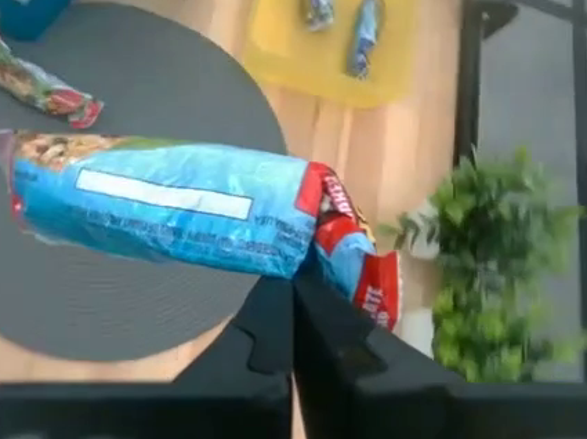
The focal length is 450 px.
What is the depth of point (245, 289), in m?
0.47
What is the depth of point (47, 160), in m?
0.11
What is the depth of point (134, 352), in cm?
43.3
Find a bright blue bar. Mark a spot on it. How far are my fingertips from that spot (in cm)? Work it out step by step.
Where the fingertips would meet: pixel (285, 288), depth ≈ 10.9 cm
Bright blue bar: pixel (163, 209), depth ≈ 10.4 cm
Ahead = object depth - fingertip depth = 10.4 - 10.9 = -0.5 cm
Right of the fingertips ≈ -2.9 cm
Down from the fingertips ≈ -1.9 cm
Total distance = sqrt(ahead^2 + right^2 + down^2) = sqrt((-0.5)^2 + (-2.9)^2 + (-1.9)^2) = 3.5 cm
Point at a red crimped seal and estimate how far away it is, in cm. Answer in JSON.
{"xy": [377, 289], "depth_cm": 9.4}
